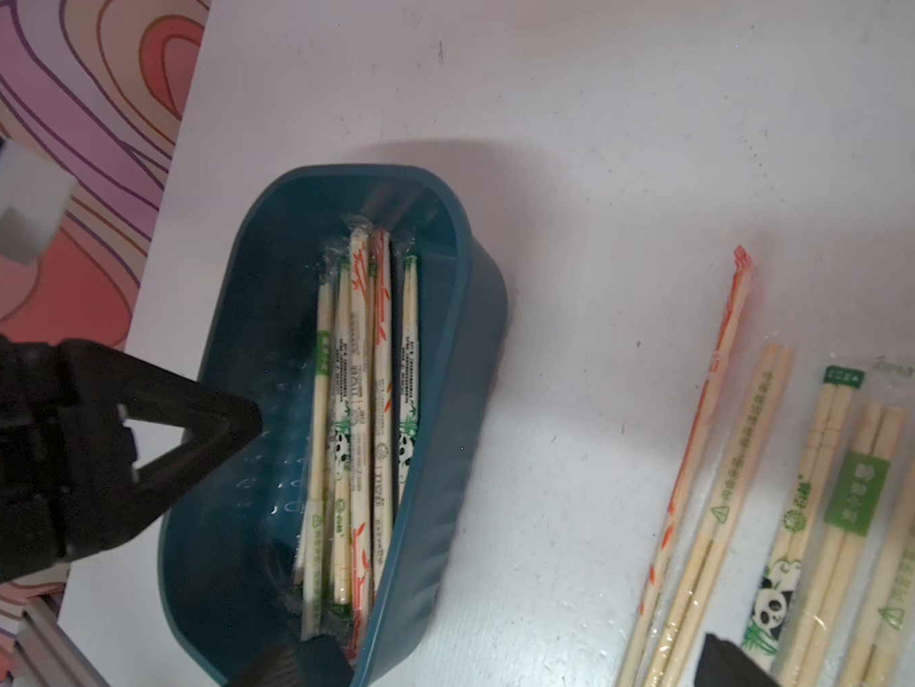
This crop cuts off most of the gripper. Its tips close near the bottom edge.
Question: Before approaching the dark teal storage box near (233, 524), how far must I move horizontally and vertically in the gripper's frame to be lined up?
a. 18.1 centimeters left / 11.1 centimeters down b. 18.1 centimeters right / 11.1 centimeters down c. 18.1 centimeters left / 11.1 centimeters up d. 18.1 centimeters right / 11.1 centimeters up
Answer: a

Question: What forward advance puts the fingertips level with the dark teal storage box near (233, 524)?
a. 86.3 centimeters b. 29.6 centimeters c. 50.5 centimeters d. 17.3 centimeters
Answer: d

